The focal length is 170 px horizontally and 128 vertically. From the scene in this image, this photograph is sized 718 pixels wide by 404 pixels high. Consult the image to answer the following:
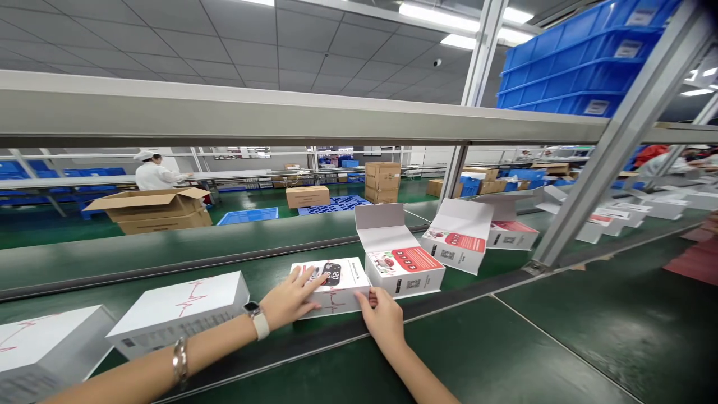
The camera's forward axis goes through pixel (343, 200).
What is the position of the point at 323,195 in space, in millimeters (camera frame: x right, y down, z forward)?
(-302, -92, 2584)

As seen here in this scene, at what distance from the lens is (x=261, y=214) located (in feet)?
4.855

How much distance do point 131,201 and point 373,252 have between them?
258.6 cm

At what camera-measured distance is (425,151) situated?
5.558 m

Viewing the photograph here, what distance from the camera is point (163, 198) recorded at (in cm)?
176.1

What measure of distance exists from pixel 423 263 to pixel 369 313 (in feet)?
0.640

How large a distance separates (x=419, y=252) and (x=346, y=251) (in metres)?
0.269

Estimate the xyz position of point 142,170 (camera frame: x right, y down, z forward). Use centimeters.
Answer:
(-234.4, -46.2, 201.4)

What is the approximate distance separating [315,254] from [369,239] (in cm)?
23.1

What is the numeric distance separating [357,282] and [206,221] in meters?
2.498

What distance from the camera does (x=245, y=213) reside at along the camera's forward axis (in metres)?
1.479

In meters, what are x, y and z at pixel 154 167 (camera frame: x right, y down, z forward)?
(-2.194, -0.501, 2.007)

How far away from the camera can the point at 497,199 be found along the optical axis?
661 mm

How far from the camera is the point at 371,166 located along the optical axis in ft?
9.602

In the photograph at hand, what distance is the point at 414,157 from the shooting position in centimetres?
536.8

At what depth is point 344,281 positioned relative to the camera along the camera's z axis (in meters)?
0.359

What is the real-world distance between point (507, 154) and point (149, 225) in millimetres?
8743

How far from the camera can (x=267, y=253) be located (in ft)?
1.968
